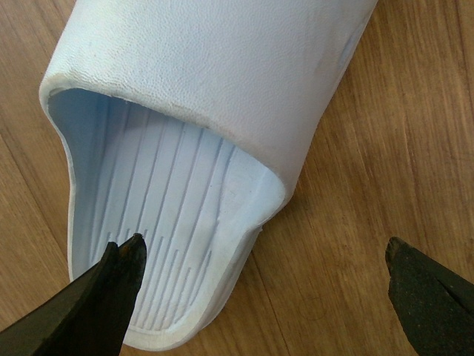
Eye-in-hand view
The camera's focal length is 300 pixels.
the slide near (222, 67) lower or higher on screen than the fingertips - higher
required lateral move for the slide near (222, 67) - left
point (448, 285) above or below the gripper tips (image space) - below
